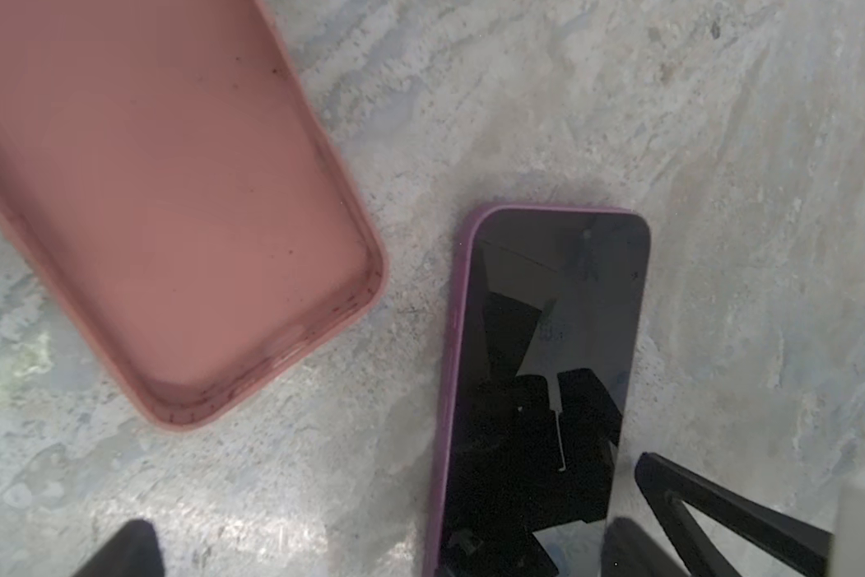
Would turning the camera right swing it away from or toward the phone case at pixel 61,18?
Away from

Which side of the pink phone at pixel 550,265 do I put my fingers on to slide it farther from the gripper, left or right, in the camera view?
Left

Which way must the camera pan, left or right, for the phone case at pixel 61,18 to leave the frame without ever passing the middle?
Right

